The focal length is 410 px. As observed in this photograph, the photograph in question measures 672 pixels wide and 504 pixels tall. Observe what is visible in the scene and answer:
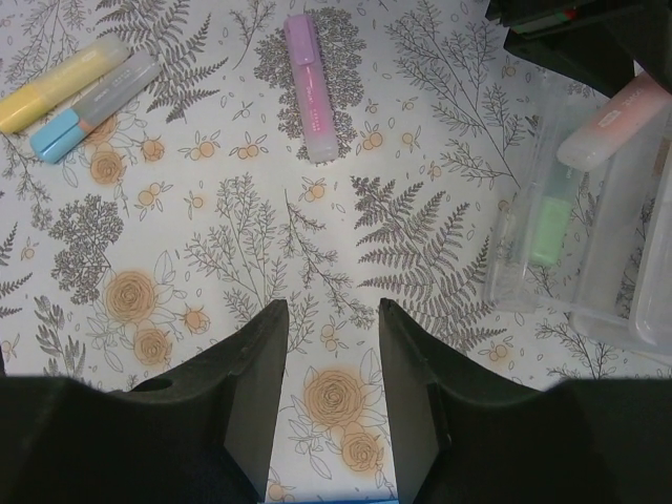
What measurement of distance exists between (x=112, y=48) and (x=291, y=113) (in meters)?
0.153

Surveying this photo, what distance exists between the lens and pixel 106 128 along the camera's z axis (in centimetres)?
33.0

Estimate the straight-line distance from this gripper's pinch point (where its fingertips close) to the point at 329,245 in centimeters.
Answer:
16.3

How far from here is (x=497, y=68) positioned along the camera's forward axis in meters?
0.319

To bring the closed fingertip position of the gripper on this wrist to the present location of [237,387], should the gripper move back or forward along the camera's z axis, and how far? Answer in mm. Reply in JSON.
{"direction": "back", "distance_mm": 74}

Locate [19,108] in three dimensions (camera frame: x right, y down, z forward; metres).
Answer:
(-0.246, -0.115, 0.317)

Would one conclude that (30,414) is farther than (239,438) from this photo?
No

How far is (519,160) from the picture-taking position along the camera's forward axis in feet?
1.016

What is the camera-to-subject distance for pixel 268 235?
12.33 inches

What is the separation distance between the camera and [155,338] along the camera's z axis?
1.013 ft

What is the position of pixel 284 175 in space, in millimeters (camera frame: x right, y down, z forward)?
(-40, -62, 318)

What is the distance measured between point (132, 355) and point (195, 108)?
0.198 metres

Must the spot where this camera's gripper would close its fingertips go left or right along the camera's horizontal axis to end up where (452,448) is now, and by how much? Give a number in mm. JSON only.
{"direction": "right", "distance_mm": 17}

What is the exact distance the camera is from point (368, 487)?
28.9 centimetres

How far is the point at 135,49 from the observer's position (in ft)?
1.103

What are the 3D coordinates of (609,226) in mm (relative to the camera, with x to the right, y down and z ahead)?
(201, -22, 300)

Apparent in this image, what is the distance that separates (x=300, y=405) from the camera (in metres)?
0.298

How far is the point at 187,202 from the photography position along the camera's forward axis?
31.9 centimetres

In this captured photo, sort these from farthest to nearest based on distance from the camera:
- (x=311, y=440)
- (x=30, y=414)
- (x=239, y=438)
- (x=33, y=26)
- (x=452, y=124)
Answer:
1. (x=33, y=26)
2. (x=452, y=124)
3. (x=311, y=440)
4. (x=239, y=438)
5. (x=30, y=414)

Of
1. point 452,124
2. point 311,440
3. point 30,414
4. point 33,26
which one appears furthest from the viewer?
point 33,26

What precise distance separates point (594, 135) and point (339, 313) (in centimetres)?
19.1

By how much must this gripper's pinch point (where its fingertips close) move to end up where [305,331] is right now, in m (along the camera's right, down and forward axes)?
(-0.022, 0.036, 0.154)

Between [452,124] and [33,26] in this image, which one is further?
[33,26]

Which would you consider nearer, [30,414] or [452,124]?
[30,414]

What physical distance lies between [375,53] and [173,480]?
0.335 metres

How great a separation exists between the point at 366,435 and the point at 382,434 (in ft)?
0.037

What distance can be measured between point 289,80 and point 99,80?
0.157 meters
